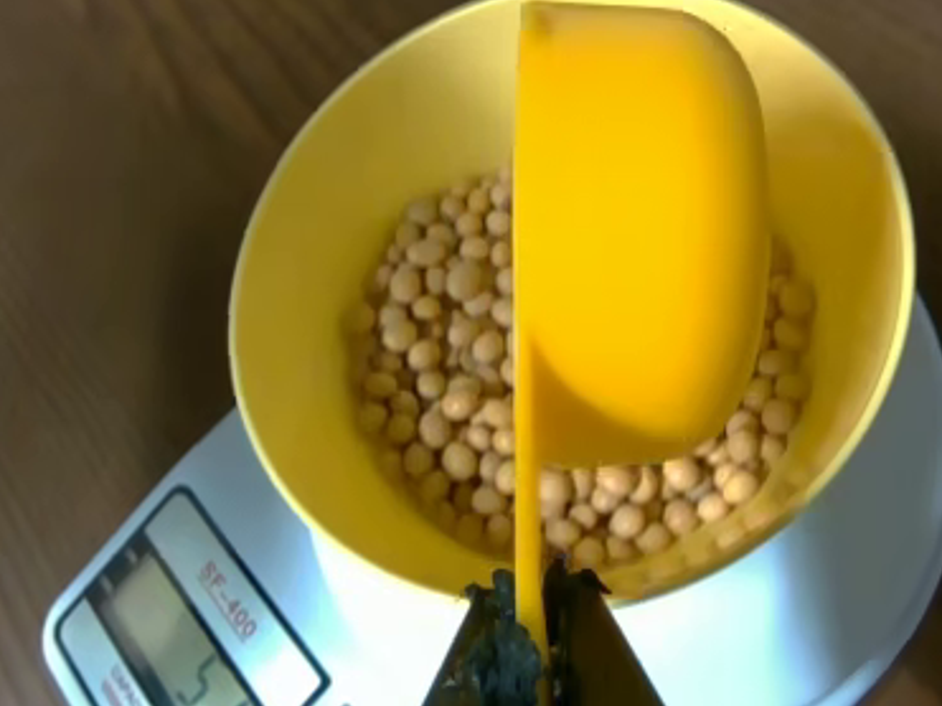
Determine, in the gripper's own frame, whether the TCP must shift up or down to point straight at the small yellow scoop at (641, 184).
Up
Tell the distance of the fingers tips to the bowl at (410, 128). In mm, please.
120 mm
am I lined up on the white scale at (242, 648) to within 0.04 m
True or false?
False
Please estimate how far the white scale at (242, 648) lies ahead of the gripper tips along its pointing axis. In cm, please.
8 cm
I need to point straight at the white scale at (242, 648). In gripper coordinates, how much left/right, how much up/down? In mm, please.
Left by 66 mm / down by 75 mm
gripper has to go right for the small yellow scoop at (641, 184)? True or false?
True
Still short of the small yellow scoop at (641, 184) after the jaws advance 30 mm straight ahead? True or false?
False
